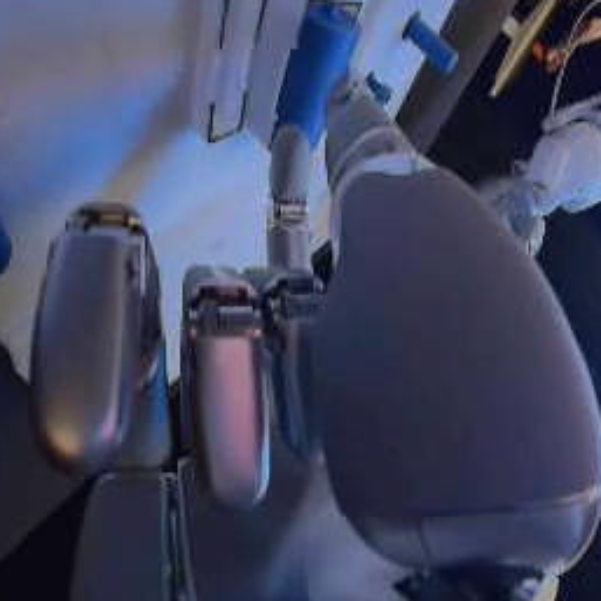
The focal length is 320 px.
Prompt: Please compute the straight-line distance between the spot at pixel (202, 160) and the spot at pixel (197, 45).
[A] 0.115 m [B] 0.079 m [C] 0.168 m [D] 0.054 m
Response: [D]

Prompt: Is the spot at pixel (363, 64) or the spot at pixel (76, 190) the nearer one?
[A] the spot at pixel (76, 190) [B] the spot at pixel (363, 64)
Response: [A]

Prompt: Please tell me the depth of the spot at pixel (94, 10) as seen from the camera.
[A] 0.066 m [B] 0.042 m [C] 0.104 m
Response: [A]

